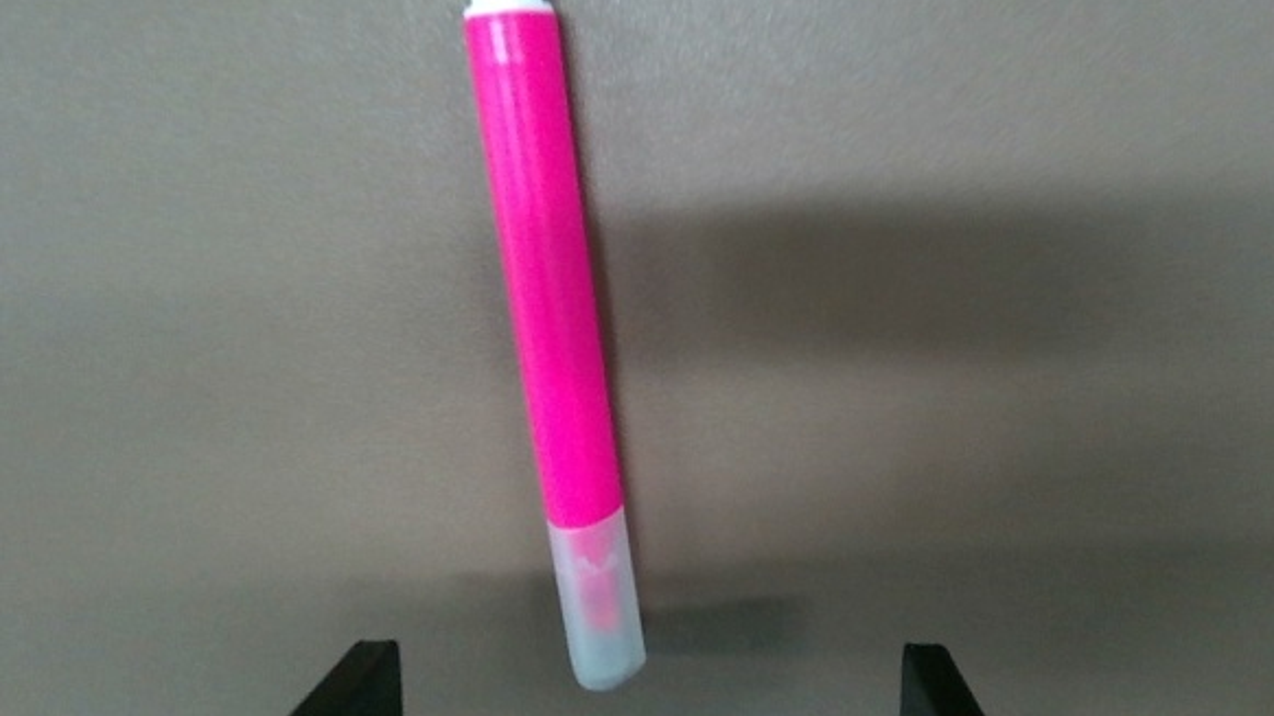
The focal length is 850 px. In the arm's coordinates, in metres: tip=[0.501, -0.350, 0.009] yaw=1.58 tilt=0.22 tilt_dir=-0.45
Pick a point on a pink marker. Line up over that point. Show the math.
Pink marker: at (508, 27)
Going straight down, the gripper lands at: (666, 614)
Offset right in the picture: about -0.022 m
Offset up in the picture: about 0.117 m
Picture right, in the arm's axes = (cos(yaw), sin(yaw)) = (cos(1.58), sin(1.58)) = (-0.009, 1.000)
Picture up, in the arm's axes = (-sin(yaw), cos(yaw)) = (-1.000, -0.009)
Move = offset right * picture right + offset up * picture up = -0.022 * (-0.009, 1.000) + 0.117 * (-1.000, -0.009) = (-0.117, -0.023) m
Target = tip + move = (0.501, -0.350) + (-0.117, -0.023) = (0.384, -0.373) m
Length of the move = sqrt((-0.117)^2 + (-0.023)^2) = 0.119 m
Lined up before moving (within 0.02 m)? 0.119 >= 0.02, so no
